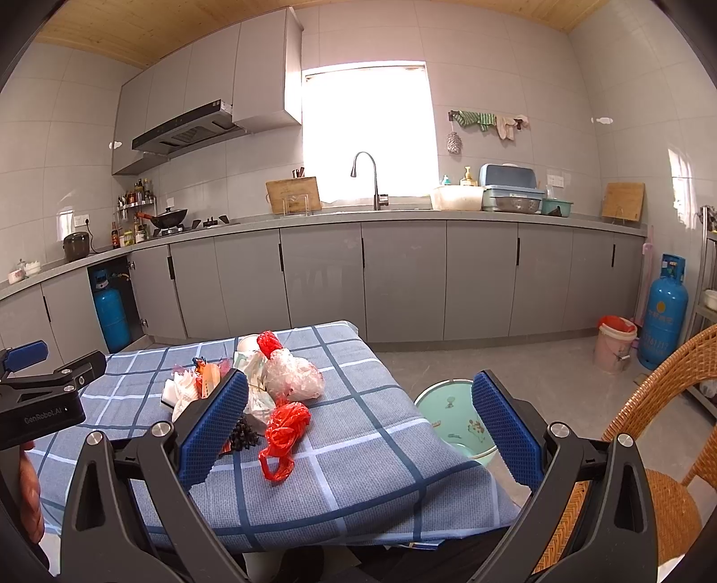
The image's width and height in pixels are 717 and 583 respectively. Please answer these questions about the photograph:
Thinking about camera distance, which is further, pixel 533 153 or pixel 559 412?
pixel 533 153

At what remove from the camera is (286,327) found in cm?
155.2

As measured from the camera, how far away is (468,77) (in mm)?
1463

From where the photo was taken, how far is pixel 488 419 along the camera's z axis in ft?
0.31

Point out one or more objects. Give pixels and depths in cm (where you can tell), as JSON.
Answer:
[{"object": "pink bucket", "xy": [614, 343]}, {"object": "green bin", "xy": [455, 419], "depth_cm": 62.8}, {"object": "wicker chair", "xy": [670, 502]}]

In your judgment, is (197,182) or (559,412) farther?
(197,182)

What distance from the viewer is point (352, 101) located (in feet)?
5.40

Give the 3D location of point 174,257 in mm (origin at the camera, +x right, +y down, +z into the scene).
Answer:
(-1190, -242, 1487)

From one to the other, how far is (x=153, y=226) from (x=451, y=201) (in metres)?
2.40

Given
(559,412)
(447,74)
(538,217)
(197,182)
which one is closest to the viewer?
(559,412)

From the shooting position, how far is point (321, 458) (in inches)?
12.53

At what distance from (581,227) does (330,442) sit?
1699mm

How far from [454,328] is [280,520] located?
138.6 cm

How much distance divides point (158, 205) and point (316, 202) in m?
1.58

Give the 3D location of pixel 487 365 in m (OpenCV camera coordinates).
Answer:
(0.678, 0.374, 1.327)

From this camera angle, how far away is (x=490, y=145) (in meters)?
1.62

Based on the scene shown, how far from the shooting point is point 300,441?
35.2 cm

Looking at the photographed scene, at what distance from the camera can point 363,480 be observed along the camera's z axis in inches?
11.00
